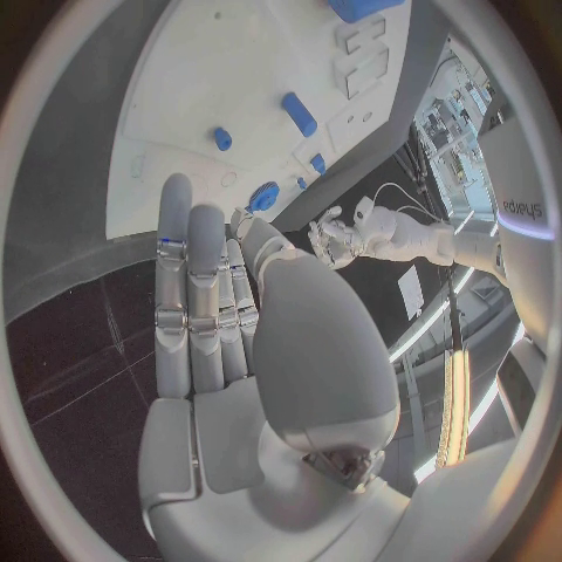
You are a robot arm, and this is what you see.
Operator: Which is closest to the camera between point (259,146) and the board located at (264,114)?
Robot: The board located at (264,114)
Operator: Could you estimate how much farther point (408,377) is from the camera than point (310,108)?
Robot: 164.5 cm
Operator: How far away does point (213,115) sit from the point where this was shot?
Robot: 9.6 cm
Operator: How far back from the lens is point (388,194)?
Robot: 64.2 cm
Operator: please estimate depth for point (336,157)
Robot: 30.9 cm
Operator: Find the depth of point (258,182).
Robot: 24.3 cm
Operator: How far is point (388,194) to the board located at (264,114)?
Robot: 81.6 cm
